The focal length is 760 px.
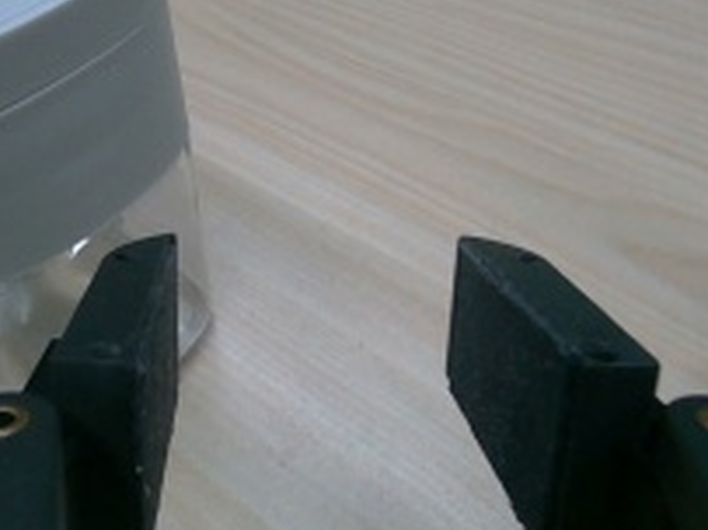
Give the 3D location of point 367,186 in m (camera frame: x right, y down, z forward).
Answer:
(0.004, -0.026, 0.250)

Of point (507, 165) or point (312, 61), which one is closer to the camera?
point (507, 165)

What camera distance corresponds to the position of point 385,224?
0.788 ft

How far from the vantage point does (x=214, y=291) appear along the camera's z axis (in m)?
0.22

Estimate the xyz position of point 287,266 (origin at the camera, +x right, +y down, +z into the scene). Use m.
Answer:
(-0.020, 0.000, 0.227)

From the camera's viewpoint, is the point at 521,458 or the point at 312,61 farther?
the point at 312,61

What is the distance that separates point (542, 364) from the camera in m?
0.08

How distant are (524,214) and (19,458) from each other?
0.675ft

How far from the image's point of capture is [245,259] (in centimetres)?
22.8

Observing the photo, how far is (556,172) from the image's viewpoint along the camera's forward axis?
260 millimetres

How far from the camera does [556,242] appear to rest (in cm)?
23.9

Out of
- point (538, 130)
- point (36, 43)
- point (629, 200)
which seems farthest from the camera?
point (538, 130)

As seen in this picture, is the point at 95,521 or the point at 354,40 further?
the point at 354,40

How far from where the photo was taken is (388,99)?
28.1cm

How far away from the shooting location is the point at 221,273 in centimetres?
22.4

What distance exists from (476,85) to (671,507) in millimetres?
238

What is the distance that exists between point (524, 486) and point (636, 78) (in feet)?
0.81

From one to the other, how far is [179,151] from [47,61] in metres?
0.04

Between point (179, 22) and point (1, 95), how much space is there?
0.695 feet

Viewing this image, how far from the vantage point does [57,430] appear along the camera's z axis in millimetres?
64

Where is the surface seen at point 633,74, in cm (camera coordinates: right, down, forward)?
(10.2, -7.1, 29.7)

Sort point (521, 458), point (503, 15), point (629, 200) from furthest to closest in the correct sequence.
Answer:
point (503, 15) > point (629, 200) > point (521, 458)

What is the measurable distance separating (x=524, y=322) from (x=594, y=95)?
228mm
